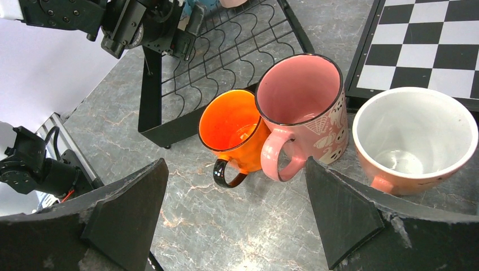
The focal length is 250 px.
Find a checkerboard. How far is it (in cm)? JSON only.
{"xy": [419, 52], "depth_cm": 28.8}
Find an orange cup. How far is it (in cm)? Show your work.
Pixel: (233, 132)
Opposite edges: (221, 94), (248, 173)
Apparent span = √((248 − 221)² + (173 − 94)²) = 83 px
Actual span ≈ 11.2 cm
Distance = focal length × actual span / apparent span = 250 × 11.2 / 83 = 33.7 cm
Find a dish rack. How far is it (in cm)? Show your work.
Pixel: (253, 34)
Opposite edges: (140, 107), (296, 18)
Apparent span = √((296 − 140)² + (107 − 18)²) = 180 px
Actual span ≈ 30.5 cm
Distance = focal length × actual span / apparent span = 250 × 30.5 / 180 = 42.4 cm
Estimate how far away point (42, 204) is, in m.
0.519
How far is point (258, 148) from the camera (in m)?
0.288
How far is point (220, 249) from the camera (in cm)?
31.6
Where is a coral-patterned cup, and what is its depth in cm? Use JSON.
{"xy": [414, 126], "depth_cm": 23.6}
